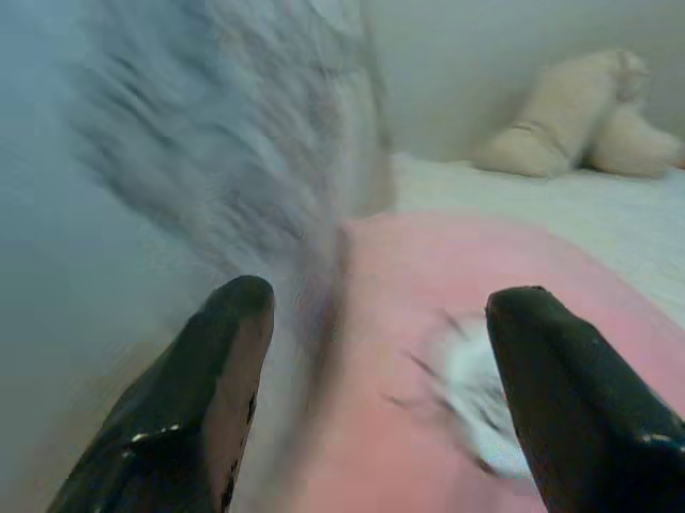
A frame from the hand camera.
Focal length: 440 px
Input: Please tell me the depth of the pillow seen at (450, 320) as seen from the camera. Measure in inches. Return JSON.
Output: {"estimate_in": 9.3}
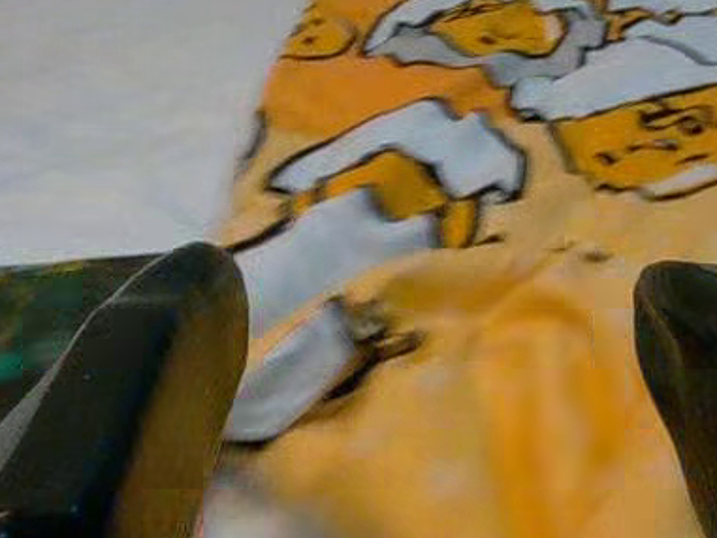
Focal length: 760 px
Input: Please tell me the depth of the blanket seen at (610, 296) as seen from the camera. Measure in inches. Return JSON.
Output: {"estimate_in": 9.1}
